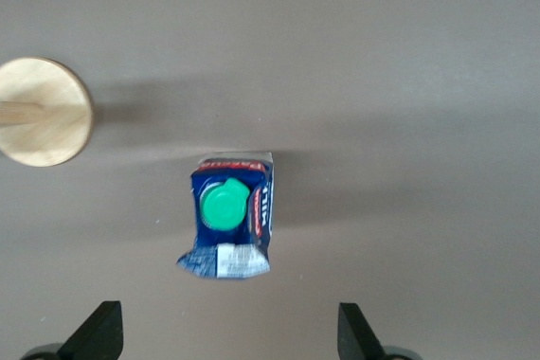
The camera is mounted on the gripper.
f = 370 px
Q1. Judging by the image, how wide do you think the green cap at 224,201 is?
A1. 1.2 inches

